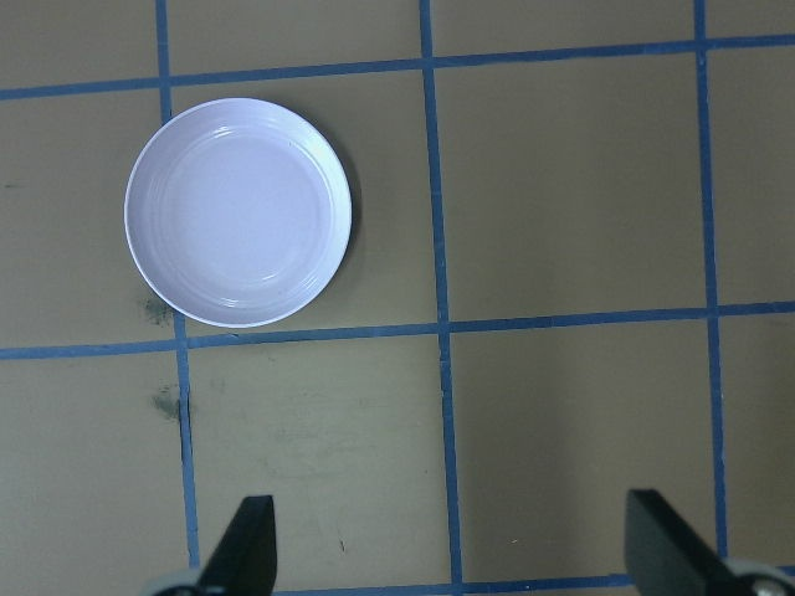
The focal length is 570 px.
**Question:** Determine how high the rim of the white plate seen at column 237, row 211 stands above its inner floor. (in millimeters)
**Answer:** 20 mm

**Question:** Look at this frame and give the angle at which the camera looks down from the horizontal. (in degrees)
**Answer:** 88°

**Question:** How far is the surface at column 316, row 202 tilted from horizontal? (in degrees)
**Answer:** 9°

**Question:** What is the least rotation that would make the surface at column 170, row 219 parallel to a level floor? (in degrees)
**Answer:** 15°

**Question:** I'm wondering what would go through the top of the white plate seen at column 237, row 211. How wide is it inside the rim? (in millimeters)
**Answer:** 183 mm

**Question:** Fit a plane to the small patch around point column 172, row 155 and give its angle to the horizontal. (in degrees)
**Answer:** 33°

